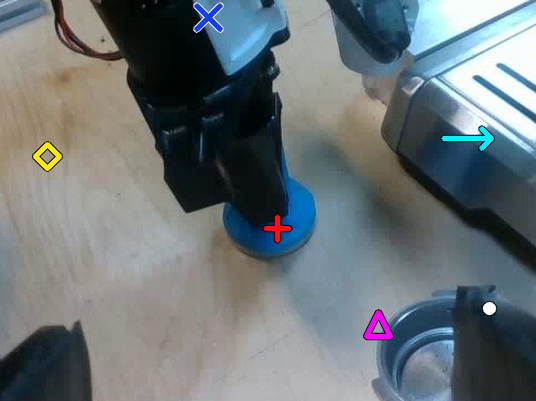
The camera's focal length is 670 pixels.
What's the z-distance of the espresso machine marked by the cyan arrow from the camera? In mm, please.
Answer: 318
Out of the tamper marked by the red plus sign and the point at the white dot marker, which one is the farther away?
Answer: tamper marked by the red plus sign
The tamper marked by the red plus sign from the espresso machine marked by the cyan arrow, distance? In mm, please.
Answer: 113
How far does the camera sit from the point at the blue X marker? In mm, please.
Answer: 251
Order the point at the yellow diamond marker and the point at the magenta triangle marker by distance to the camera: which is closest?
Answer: point at the magenta triangle marker
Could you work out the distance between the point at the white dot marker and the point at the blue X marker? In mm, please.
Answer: 181
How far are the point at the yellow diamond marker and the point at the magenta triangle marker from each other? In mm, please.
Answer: 241
